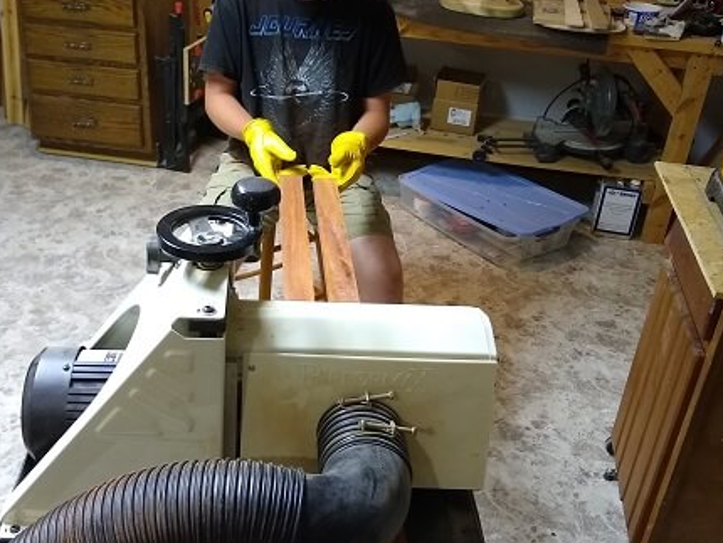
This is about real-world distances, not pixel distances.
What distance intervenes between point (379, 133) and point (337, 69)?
0.20 m

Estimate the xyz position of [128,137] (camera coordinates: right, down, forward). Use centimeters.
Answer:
(-103, -59, 342)

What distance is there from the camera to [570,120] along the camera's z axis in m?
3.45

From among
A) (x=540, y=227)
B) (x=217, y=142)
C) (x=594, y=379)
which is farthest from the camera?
(x=217, y=142)

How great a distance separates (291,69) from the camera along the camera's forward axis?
6.63 ft

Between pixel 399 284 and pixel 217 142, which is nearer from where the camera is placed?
pixel 399 284

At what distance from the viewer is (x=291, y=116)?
2047mm

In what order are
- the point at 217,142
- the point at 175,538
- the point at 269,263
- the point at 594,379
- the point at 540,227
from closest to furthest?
the point at 175,538
the point at 269,263
the point at 594,379
the point at 540,227
the point at 217,142

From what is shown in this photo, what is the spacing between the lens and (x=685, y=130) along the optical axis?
9.95 feet

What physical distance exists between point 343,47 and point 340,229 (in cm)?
78

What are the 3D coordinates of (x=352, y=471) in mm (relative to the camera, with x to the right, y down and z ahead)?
(-11, 212, 851)

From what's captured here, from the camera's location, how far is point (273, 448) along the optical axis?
3.27 feet

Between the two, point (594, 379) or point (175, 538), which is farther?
point (594, 379)

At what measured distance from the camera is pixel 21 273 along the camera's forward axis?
8.65 ft

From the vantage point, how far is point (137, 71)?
3269 mm

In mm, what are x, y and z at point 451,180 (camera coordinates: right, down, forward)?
(366, -374, 3270)

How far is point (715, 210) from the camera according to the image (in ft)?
5.23

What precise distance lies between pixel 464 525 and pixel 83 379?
552 millimetres

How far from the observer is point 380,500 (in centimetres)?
83

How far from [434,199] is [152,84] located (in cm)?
132

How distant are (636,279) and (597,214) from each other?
0.37m

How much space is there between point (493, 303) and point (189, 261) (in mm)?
1913
